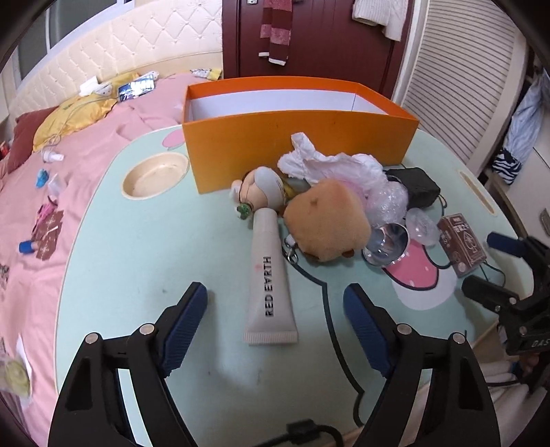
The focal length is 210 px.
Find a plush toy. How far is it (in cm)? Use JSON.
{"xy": [325, 219], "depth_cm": 13.1}
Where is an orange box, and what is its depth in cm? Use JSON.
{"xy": [239, 123], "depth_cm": 14.3}
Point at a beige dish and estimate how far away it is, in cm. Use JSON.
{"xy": [159, 173], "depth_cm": 20.8}
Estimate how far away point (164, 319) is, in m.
0.08
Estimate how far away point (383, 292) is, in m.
0.14
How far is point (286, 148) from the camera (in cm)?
17.4
